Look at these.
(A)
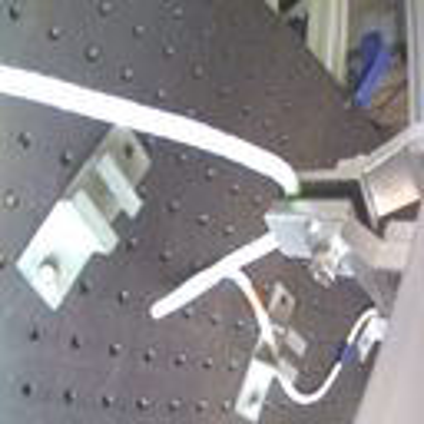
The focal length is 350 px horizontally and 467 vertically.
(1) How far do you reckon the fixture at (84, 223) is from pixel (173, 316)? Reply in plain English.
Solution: Around 8.5 cm, point to point.
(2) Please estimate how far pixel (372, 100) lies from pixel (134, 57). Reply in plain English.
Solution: It comes to 170.9 cm.
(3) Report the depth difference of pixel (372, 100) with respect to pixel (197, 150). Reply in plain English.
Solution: It's 138.6 cm farther away.
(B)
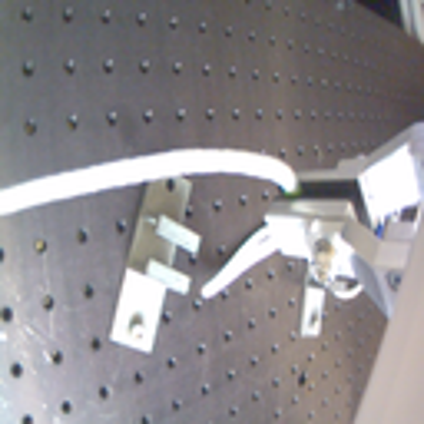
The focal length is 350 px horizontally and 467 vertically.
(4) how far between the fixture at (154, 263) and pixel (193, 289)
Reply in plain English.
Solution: Around 5.7 cm.
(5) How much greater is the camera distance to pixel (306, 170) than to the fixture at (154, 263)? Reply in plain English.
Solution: 12.4 cm farther.
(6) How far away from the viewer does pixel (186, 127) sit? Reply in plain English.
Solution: Somewhere near 23.4 cm.
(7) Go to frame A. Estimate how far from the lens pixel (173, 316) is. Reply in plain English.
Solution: Estimated at 22.6 cm.
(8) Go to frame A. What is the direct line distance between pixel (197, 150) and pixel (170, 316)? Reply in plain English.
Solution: roughly 8.6 cm
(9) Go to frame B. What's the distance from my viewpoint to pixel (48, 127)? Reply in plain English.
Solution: 17.8 cm from the camera.
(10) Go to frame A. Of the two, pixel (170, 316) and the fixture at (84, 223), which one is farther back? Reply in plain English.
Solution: Probably pixel (170, 316).
